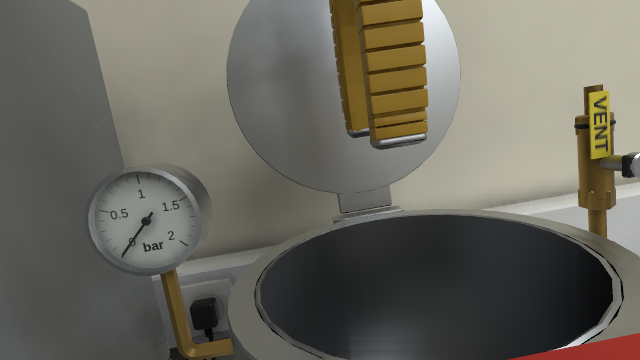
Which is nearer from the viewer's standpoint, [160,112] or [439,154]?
[160,112]

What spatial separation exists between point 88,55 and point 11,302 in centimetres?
26.8

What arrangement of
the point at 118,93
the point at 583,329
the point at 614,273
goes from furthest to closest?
the point at 118,93
the point at 583,329
the point at 614,273

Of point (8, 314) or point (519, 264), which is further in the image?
point (519, 264)

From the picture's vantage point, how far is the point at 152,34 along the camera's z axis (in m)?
0.502

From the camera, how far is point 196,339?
20.06 inches

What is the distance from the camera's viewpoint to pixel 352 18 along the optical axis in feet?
0.777

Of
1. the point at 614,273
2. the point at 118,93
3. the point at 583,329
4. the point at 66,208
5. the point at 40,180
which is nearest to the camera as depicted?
the point at 614,273

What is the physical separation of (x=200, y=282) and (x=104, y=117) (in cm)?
26.5

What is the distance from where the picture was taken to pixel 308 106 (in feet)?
1.169

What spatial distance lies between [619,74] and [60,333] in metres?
0.852

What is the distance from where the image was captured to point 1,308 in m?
0.219

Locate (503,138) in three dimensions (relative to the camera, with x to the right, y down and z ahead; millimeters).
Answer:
(319, -72, 568)

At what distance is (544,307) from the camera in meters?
0.257

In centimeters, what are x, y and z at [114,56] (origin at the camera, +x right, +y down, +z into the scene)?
(-31.6, -19.0, 50.1)

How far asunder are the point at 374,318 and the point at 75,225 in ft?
1.009

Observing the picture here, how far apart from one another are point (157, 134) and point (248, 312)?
42.3cm

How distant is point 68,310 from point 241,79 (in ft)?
0.868

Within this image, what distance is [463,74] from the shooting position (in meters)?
0.547

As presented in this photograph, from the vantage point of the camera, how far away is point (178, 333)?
220 millimetres

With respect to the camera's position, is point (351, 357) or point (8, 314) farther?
point (351, 357)

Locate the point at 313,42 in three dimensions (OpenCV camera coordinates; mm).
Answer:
(-7, -149, 353)

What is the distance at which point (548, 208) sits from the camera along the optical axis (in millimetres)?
530
